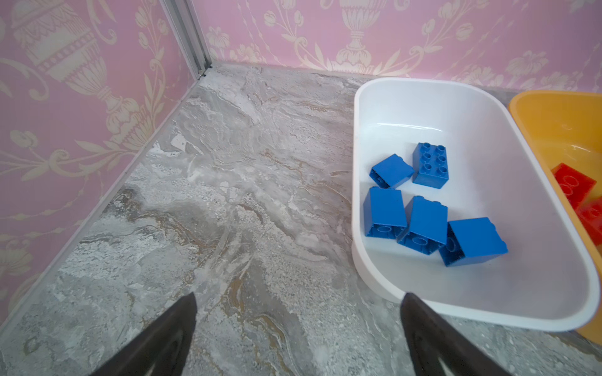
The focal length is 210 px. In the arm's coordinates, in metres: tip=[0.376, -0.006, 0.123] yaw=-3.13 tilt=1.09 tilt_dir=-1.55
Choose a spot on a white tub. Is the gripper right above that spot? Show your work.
White tub: at (536, 287)
Spot straight below the gripper: (298, 327)
Error right in the image ≈ 0.182 m
Error up in the image ≈ 0.019 m
Image right, in the arm's axes = (cos(yaw), sin(yaw)) = (cos(-3.13), sin(-3.13)) = (-1.000, -0.012)
Image up, in the arm's axes = (-sin(yaw), cos(yaw)) = (0.012, -1.000)
Move = error right × image right + error up × image up = 0.182 × (-1.000, -0.012) + 0.019 × (0.012, -1.000) = (-0.182, -0.021) m
Target = tip + move = (0.376, -0.006) + (-0.182, -0.021) = (0.194, -0.027) m
Distance to move = √((-0.182)² + (-0.021)²) = 0.183 m
Lined up (within 0.02 m)? 0.183 ≥ 0.02, so no
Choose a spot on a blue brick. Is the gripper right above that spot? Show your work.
Blue brick: at (429, 157)
Spot straight below the gripper: (298, 327)
Error right in the image ≈ 0.158 m
Error up in the image ≈ 0.156 m
Image right, in the arm's axes = (cos(yaw), sin(yaw)) = (cos(-3.13), sin(-3.13)) = (-1.000, -0.012)
Image up, in the arm's axes = (-sin(yaw), cos(yaw)) = (0.012, -1.000)
Move = error right × image right + error up × image up = 0.158 × (-1.000, -0.012) + 0.156 × (0.012, -1.000) = (-0.156, -0.158) m
Target = tip + move = (0.376, -0.006) + (-0.156, -0.158) = (0.220, -0.164) m
Distance to move = √((-0.156)² + (-0.158)²) = 0.222 m
Lined up (within 0.02 m)? 0.222 ≥ 0.02, so no
